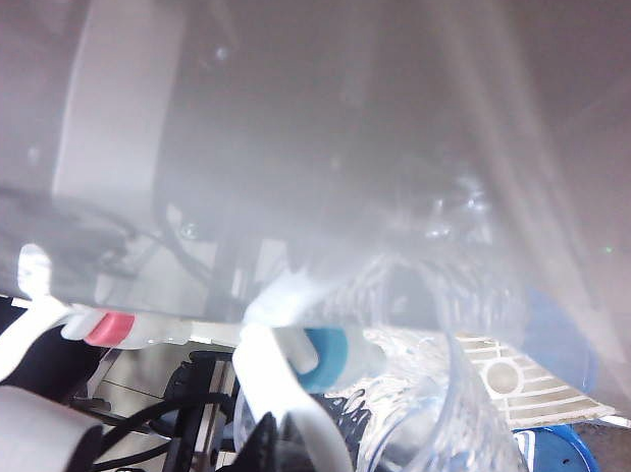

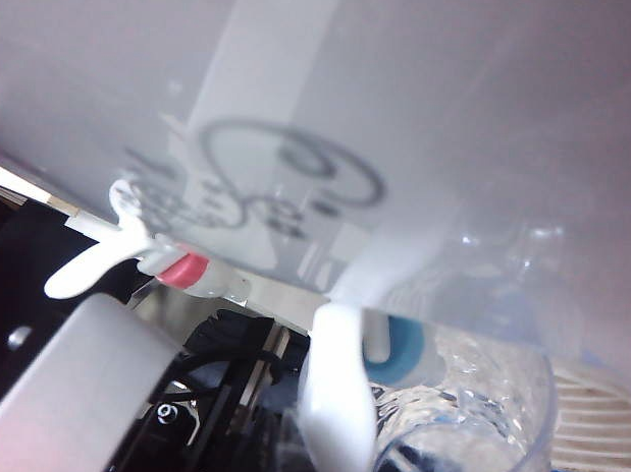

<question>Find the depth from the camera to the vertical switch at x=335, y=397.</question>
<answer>about 0.102 metres</answer>
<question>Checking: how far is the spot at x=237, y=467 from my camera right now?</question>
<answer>about 0.079 metres</answer>
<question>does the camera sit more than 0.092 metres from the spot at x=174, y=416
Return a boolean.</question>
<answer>true</answer>
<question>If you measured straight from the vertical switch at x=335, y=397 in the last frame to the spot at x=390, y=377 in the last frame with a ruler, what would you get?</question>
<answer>about 0.030 metres</answer>
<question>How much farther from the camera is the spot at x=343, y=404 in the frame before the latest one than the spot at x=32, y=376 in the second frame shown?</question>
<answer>0.116 metres</answer>
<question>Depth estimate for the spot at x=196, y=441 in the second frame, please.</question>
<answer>about 0.158 metres</answer>
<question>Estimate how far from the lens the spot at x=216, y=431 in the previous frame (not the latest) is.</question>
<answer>about 0.175 metres</answer>
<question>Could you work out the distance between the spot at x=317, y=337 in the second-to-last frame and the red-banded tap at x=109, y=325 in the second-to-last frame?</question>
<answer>about 0.102 metres</answer>
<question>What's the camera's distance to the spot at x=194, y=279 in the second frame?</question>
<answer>about 0.198 metres</answer>
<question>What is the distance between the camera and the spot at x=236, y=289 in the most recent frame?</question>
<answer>about 0.223 metres</answer>
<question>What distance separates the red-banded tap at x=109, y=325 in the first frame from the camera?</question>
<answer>about 0.185 metres</answer>
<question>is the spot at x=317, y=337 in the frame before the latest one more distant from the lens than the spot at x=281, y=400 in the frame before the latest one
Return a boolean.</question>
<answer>true</answer>
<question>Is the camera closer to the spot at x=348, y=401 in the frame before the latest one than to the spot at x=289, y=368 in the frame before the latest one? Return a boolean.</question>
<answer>false</answer>
